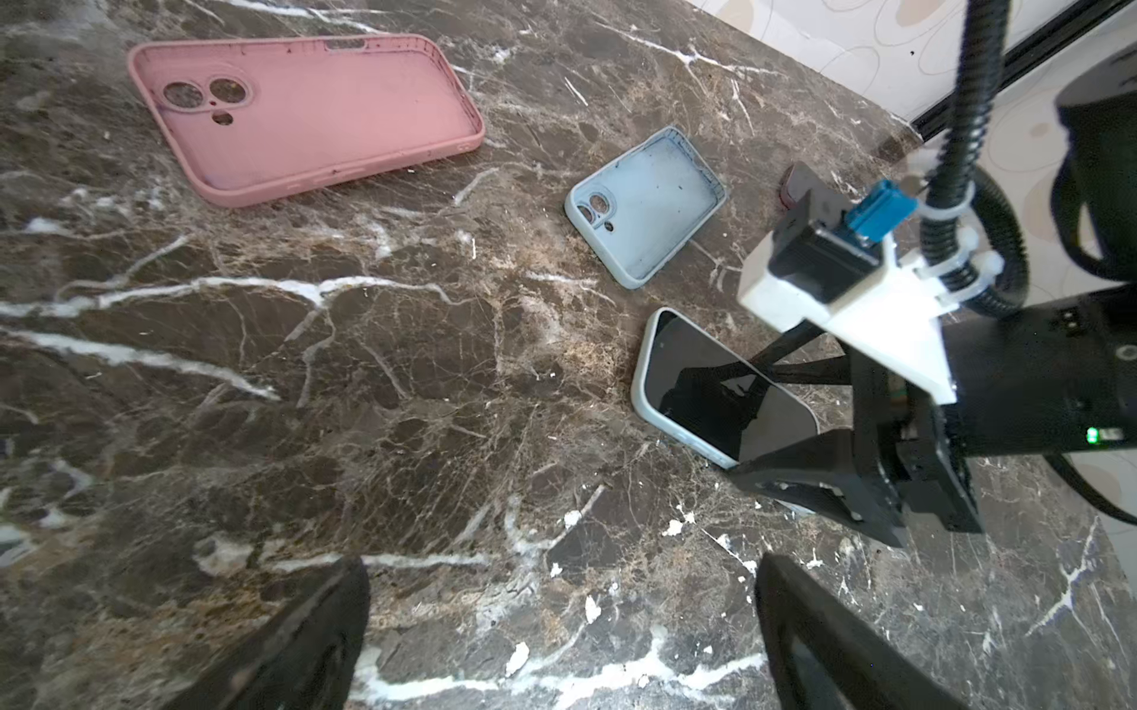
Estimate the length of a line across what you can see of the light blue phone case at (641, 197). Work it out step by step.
Real size ≈ 7.7 cm
Edges: (613, 161), (681, 247)
Size in the image = √((681 - 613)² + (247 - 161)²) = 110 px
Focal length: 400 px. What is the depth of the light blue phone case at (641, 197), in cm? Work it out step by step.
Depth = focal length × real size / size in the image = 400 × 7.7 / 110 = 28.0 cm
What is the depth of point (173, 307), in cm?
15.8
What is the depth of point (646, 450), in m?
0.229
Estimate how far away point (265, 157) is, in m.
0.188
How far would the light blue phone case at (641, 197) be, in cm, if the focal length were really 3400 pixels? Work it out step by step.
Depth = focal length × real size / size in the image = 3400 × 7.7 / 110 = 238.0 cm
